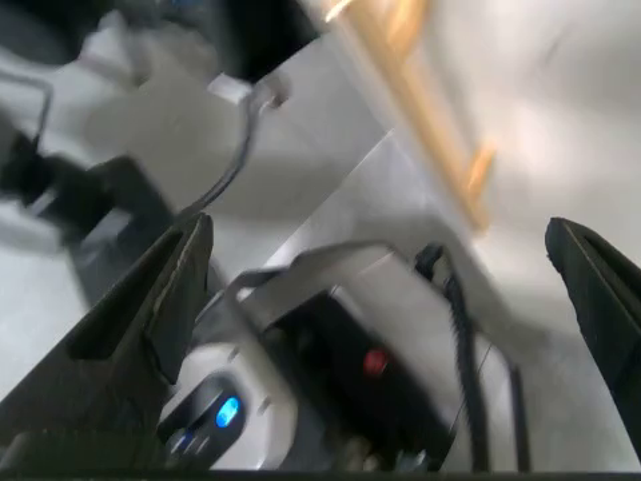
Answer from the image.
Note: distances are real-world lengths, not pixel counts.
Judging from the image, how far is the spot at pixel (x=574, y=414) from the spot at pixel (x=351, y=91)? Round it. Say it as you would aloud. twenty-six inches
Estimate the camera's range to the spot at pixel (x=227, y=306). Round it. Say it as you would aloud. twenty-four inches
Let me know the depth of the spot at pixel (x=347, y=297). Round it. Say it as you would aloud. twenty-nine inches
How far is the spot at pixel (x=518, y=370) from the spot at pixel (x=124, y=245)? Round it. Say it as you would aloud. twenty-five inches
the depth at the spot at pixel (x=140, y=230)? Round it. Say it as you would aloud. twenty-seven inches
